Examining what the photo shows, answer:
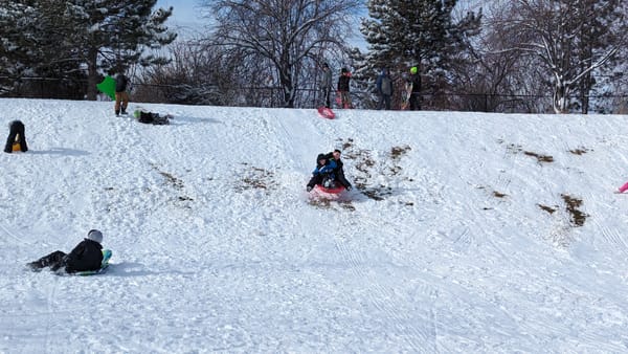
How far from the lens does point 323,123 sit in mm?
17266

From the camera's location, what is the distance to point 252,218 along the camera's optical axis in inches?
458

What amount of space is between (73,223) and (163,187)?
2.39 metres

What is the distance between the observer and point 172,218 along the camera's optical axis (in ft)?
37.2

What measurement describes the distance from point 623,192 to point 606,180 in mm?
757

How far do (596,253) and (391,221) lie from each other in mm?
4058

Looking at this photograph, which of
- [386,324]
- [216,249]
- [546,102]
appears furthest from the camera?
[546,102]

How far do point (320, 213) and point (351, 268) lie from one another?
10.2 ft

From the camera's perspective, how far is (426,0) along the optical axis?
2628 cm

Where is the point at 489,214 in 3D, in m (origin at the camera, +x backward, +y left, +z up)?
(-12.30, -3.99, -0.85)

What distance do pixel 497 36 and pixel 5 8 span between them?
19.9 metres

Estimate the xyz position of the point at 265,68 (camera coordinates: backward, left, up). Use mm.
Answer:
(-24906, 2241, 4988)

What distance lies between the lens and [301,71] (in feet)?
82.9

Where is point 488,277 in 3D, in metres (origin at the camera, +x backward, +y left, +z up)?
(-8.91, -2.87, -1.65)

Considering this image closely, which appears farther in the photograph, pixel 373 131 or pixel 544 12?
pixel 544 12

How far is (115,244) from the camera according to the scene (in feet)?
32.1

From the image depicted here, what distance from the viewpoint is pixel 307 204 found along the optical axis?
12406mm

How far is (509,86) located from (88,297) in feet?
98.9

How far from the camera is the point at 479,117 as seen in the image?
1811 centimetres

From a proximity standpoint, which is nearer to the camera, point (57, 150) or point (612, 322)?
point (612, 322)

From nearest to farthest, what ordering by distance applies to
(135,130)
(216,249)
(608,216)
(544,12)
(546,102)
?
(216,249)
(608,216)
(135,130)
(544,12)
(546,102)

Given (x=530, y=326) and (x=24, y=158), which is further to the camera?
(x=24, y=158)

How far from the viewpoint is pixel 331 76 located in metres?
19.3
